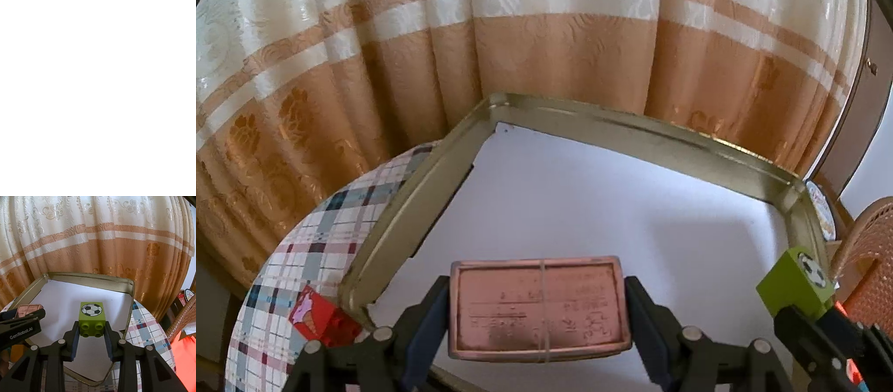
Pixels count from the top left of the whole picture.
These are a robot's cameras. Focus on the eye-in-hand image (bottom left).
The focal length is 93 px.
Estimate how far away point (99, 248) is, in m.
0.319
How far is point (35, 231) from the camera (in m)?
0.233
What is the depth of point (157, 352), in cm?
5.4
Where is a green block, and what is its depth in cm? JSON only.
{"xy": [91, 319], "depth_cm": 10.2}
